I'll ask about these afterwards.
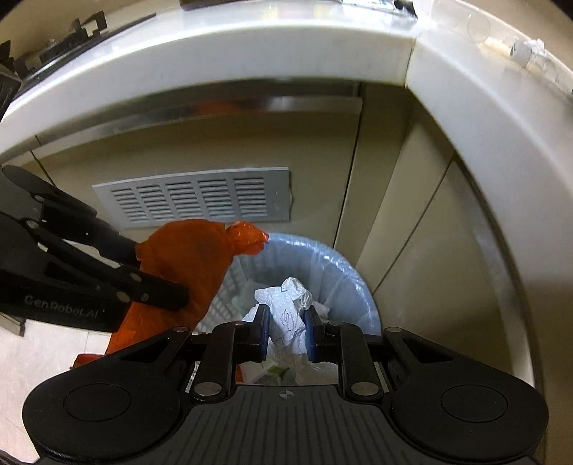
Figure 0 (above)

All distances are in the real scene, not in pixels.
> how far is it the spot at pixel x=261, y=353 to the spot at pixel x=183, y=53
17.3 centimeters
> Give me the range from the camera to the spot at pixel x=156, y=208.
28.3 centimeters
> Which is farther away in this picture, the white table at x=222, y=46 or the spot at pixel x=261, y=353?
the white table at x=222, y=46
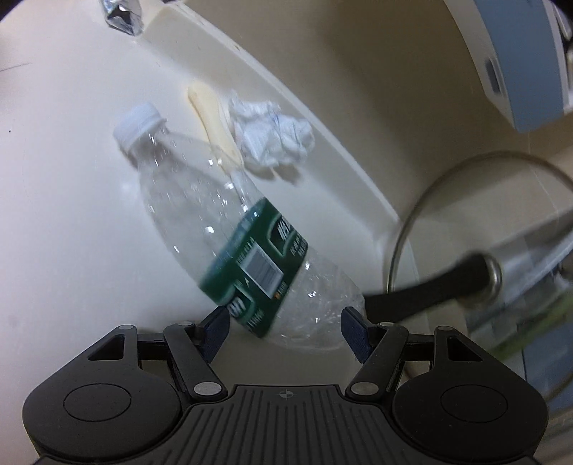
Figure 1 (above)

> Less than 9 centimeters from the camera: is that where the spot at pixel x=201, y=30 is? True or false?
false
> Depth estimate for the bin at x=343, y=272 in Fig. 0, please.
29.8 centimeters
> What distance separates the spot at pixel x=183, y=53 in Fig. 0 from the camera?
12.7 centimeters
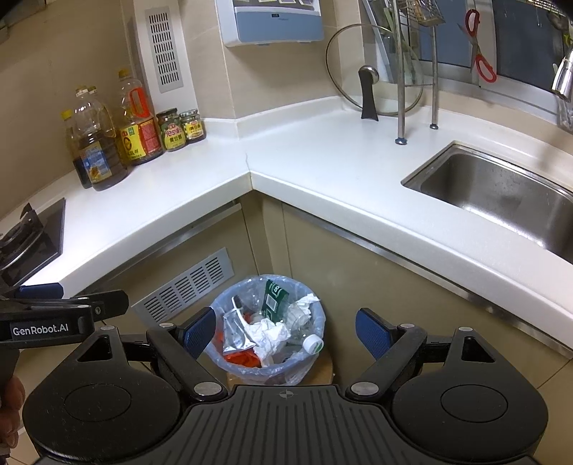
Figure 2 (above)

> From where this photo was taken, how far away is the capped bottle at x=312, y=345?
42.1 centimeters
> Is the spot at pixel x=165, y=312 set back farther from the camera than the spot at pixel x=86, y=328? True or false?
true
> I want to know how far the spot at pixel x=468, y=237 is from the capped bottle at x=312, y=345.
29.0 centimeters
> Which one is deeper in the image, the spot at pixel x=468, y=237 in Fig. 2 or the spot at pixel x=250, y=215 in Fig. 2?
the spot at pixel x=250, y=215 in Fig. 2
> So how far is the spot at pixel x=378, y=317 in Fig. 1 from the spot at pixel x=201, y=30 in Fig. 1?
36.7 centimeters
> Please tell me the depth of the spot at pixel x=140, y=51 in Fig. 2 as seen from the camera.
54.3 centimeters
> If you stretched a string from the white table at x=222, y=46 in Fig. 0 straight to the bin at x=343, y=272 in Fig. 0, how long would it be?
25.1 centimeters
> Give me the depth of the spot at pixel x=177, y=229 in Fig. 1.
15.2 centimeters
